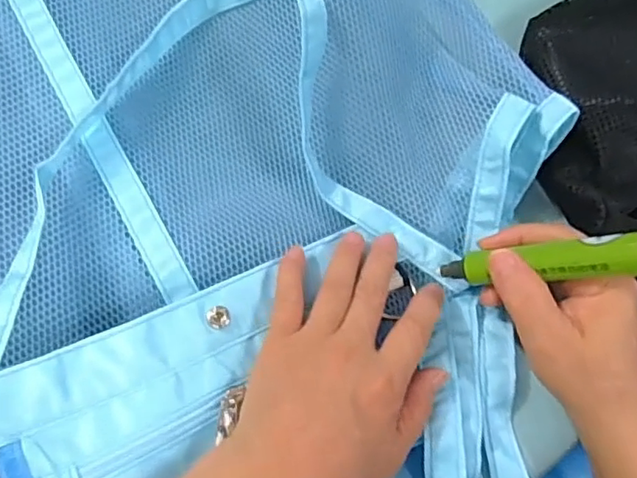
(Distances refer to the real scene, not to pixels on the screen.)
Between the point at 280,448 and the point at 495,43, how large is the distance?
278mm

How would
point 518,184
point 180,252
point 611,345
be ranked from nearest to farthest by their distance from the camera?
point 611,345 < point 180,252 < point 518,184

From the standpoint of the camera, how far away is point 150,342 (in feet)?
0.94

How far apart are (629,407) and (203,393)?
0.21m

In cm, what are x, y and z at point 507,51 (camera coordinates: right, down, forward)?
(11.9, -11.8, 37.0)

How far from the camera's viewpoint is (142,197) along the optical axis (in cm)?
33.7

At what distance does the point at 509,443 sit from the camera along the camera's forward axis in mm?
329

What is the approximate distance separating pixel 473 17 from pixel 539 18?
54 mm

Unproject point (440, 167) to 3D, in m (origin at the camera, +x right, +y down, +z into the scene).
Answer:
(0.075, -0.045, 0.366)

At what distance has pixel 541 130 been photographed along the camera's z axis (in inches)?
13.79

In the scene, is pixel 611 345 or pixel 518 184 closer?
pixel 611 345

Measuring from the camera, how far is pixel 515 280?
0.969ft

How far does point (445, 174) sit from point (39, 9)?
0.27 m

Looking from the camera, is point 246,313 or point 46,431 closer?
point 46,431

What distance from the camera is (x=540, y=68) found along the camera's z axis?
37.0cm

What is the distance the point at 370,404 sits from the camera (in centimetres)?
27.1

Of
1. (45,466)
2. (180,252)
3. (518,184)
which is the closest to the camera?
(45,466)

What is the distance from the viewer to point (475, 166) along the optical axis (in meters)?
0.36

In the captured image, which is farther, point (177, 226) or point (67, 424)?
point (177, 226)

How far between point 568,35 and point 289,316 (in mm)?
250

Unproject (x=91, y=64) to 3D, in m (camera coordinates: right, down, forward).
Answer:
(-0.143, -0.110, 0.350)

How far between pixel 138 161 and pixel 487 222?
21.6 cm

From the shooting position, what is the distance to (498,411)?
1.087ft
